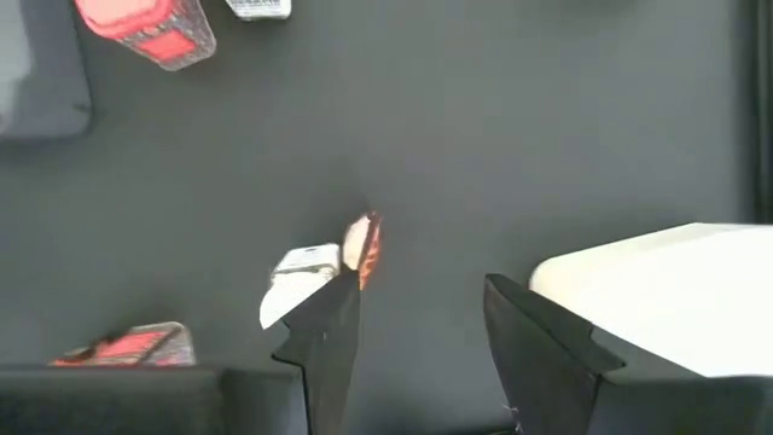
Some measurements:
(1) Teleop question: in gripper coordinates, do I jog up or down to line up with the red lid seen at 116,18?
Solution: Up.
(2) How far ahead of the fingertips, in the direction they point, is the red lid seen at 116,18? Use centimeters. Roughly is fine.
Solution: 15 cm.
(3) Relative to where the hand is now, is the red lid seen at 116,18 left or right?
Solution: Left.
